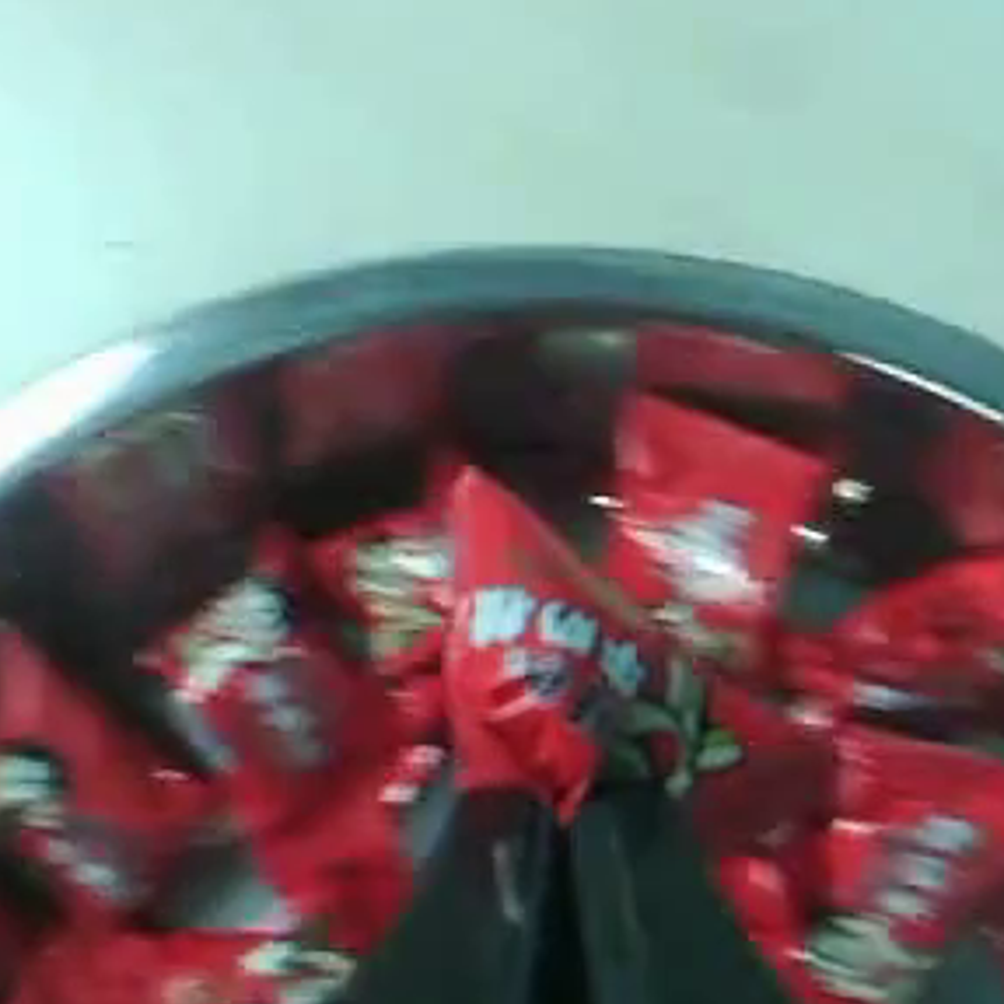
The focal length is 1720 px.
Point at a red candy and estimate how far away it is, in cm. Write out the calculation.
Location: (715, 502)
Edge pixels: (619, 504), (790, 566)
Size in the image = √((790 - 619)² + (566 - 504)²) = 182 px
True size ≈ 2.3 cm
Distance from the camera = focal length × true size / size in the image = 1720 × 2.3 / 182 = 21.7 cm
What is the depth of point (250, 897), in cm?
21.7
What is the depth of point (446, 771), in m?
0.221
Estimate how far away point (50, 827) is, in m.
0.209
